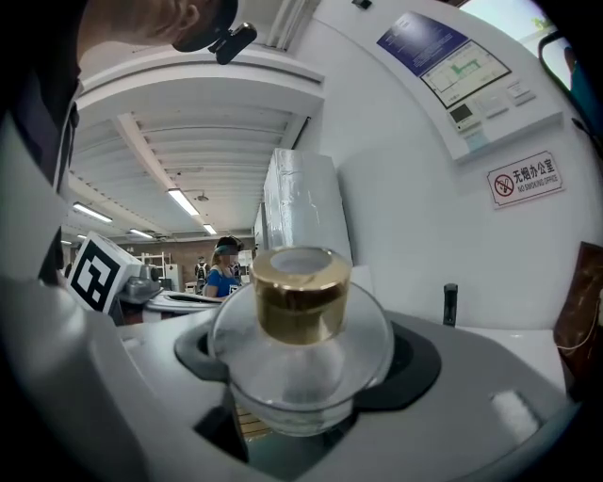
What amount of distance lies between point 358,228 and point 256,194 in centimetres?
280.9

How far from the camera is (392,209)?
548 millimetres

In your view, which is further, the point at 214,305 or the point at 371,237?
the point at 371,237

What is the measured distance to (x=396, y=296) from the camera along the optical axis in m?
0.53

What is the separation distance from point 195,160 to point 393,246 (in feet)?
8.25

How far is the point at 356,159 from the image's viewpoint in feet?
2.33

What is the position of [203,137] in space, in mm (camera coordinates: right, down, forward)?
(-1203, -1217, 1308)

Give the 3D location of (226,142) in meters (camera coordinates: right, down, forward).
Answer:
(-0.979, -1.222, 1.494)

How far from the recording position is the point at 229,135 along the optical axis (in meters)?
1.39

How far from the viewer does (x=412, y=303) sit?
18.08 inches

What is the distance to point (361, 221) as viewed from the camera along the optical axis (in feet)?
2.36

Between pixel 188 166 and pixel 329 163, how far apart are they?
2.19 m

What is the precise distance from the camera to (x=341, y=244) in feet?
2.29

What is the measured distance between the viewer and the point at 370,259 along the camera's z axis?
0.67m

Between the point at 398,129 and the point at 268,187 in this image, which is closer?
the point at 398,129

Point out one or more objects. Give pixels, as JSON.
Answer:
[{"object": "bottle", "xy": [299, 362]}]

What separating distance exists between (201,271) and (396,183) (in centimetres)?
530.7

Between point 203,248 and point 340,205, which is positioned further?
point 203,248
